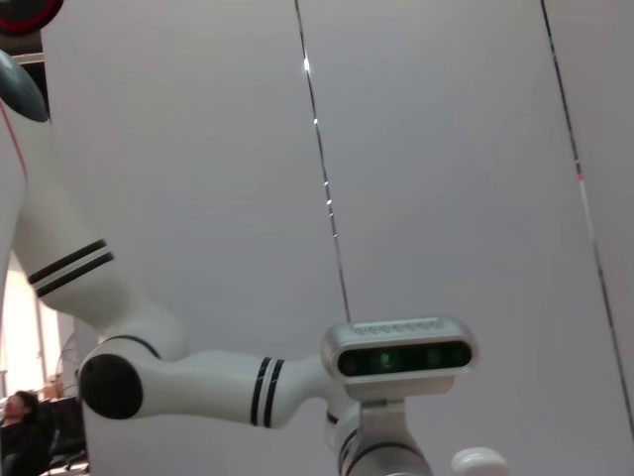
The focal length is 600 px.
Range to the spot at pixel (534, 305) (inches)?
37.3 in from the camera.
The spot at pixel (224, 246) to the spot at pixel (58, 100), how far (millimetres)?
roughly 338 mm
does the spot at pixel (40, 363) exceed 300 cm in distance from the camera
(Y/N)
Y
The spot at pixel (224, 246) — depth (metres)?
About 0.924 m.
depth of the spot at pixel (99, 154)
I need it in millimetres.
It's 925 mm away.
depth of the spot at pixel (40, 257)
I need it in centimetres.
It's roughly 56.3 cm from the lens.
